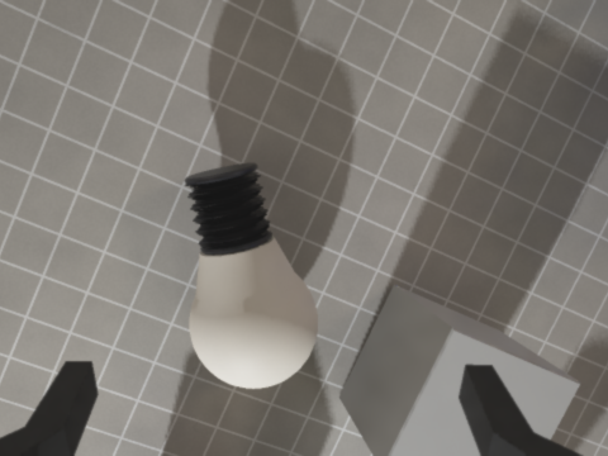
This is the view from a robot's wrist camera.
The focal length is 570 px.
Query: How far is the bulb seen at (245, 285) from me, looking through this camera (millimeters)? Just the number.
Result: 181
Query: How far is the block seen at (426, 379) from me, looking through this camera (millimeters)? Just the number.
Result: 186
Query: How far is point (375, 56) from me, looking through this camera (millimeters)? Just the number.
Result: 216
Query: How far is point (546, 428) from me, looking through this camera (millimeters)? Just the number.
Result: 198
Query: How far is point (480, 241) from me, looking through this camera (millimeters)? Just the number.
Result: 239
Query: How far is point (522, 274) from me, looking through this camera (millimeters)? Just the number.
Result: 245
